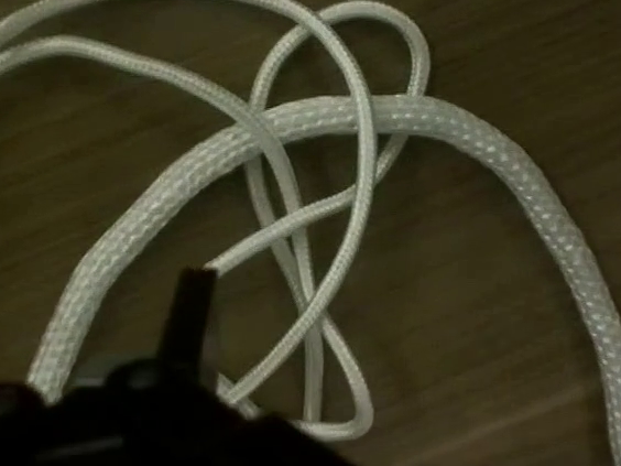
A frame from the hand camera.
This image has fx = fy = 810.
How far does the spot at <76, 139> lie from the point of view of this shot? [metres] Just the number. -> 0.284
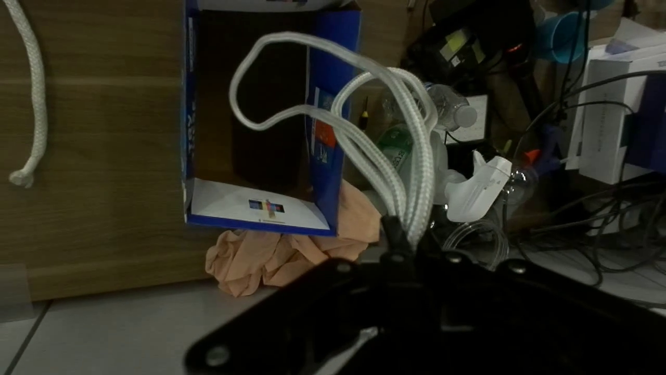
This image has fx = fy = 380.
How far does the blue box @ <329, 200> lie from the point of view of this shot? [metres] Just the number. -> 0.446
